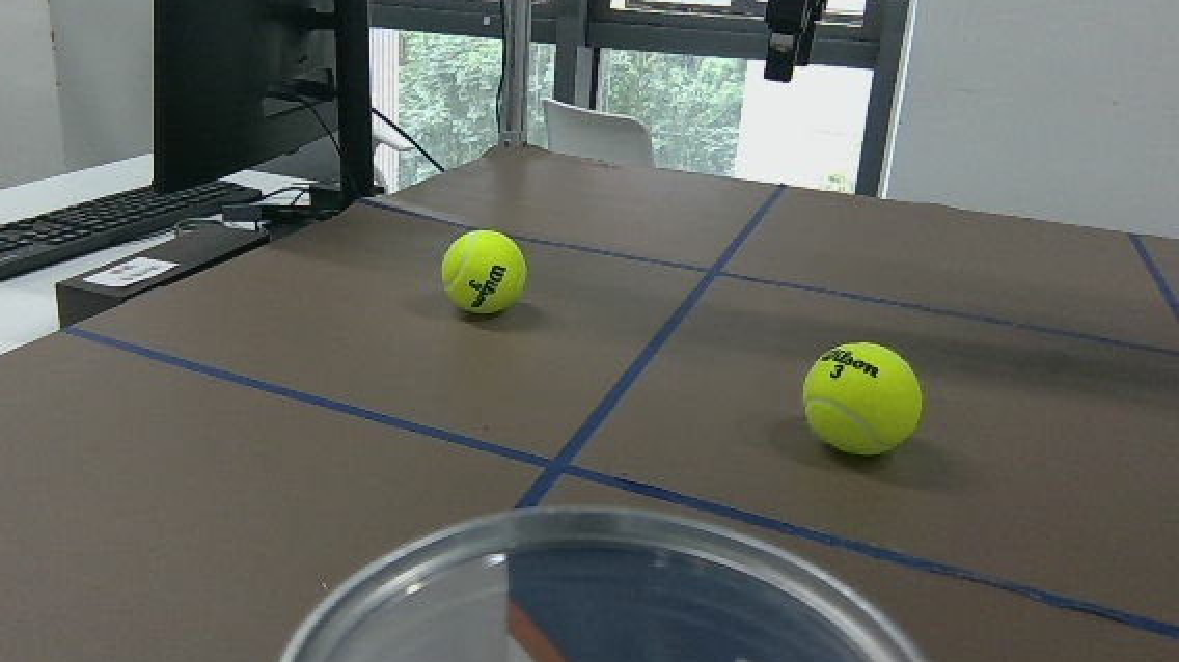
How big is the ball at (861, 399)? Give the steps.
Physical span ≈ 6.8 cm
Opposite edges: (804, 399), (922, 399)
Apparent span = 922 - 804 = 118 px
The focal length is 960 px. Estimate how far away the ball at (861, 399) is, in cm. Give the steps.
Distance = focal length · physical span / apparent span = 960 · 6.8 / 118 = 55.3 cm
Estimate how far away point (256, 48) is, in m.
1.058
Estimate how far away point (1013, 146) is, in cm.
218.3
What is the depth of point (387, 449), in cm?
57.3
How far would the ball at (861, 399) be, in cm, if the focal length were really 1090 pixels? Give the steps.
Distance = focal length · physical span / apparent span = 1090 · 6.8 / 118 = 62.8 cm
